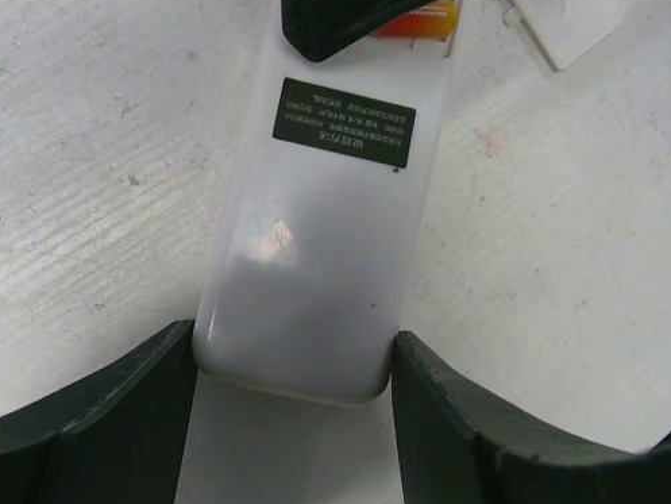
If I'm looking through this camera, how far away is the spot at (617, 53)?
approx. 0.191 m
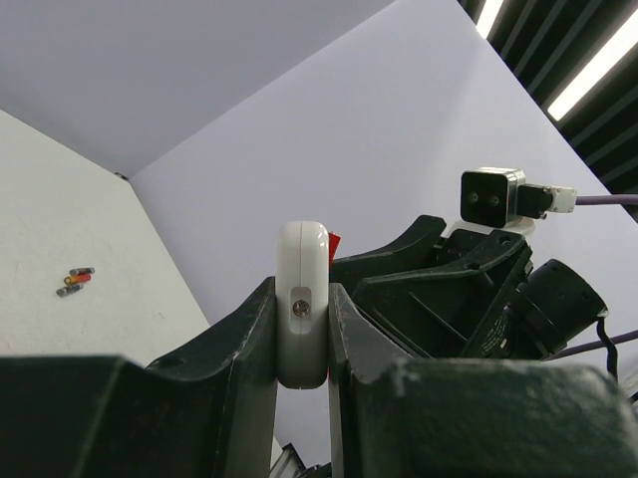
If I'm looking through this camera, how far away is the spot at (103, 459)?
approx. 0.030 m
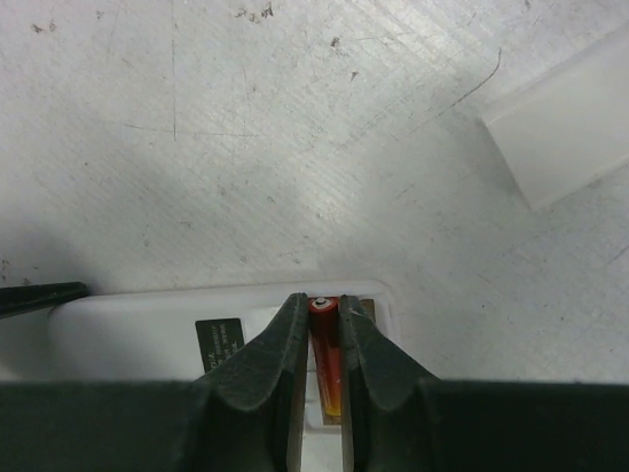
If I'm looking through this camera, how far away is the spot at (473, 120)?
approx. 0.136 m
